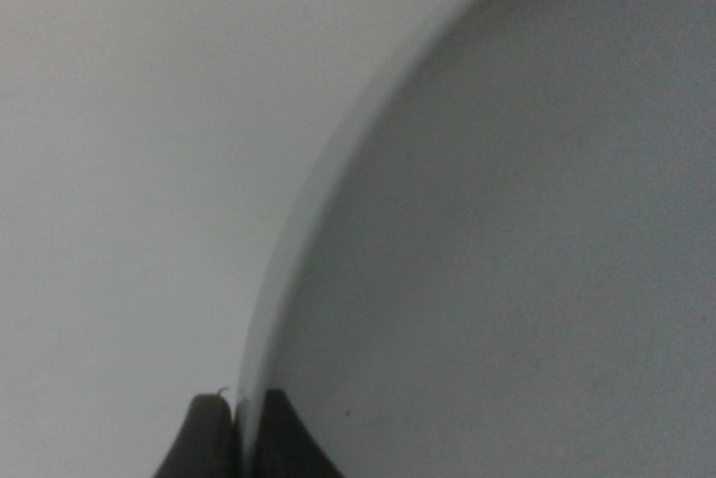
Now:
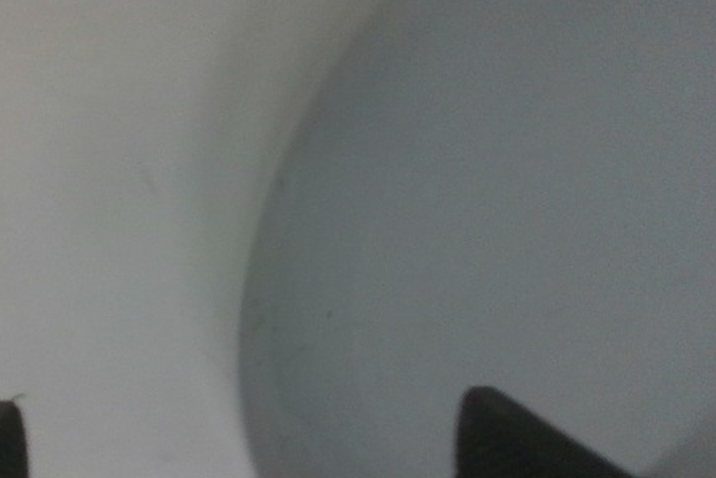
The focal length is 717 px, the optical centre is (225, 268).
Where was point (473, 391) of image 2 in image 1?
on the gripper
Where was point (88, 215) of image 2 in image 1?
[299, 159]
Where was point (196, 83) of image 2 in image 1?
[386, 64]
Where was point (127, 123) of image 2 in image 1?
[334, 92]
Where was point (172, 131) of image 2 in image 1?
[366, 99]
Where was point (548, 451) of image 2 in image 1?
on the gripper
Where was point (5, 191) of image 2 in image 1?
[244, 138]
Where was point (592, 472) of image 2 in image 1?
on the gripper
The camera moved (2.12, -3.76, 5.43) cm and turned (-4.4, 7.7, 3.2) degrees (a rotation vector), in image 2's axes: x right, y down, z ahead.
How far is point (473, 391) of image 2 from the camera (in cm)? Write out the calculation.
Same point in image 1: it moves with the camera, so can't triangulate
Depth by eye: about 11.4 cm
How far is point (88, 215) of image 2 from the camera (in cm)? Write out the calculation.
Same point in image 1: (299, 159)
Lens distortion: small
With the camera's turn undone = (299, 159) rotated by (4.4, -7.7, -3.2) degrees = (195, 101)
Shift in y = 101 - 215 = -114 px
Pixels from centre = 101 - 268 = -167 px
Depth = (focal length * move down - pixels from centre * move ahead) / shift = (717 * (-3.76) - (-167) * 5.43) / (-114) = (-2695.92 - (-906.81)) / (-114) = -1789.11 / (-114) = 15.7 cm
